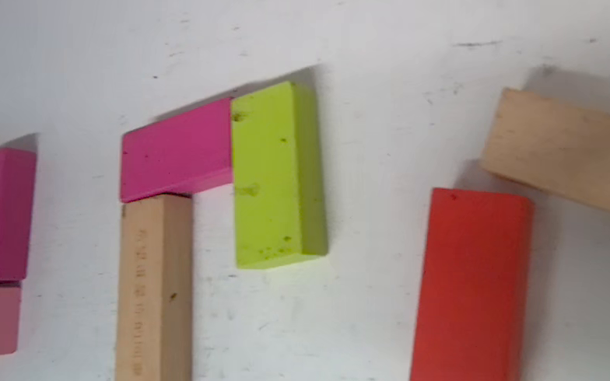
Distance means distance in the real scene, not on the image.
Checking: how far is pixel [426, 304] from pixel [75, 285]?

Approx. 183 millimetres.

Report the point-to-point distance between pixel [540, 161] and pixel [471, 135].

Approx. 32 millimetres.

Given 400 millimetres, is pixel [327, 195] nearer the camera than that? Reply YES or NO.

YES.

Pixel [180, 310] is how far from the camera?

Approx. 226 millimetres.

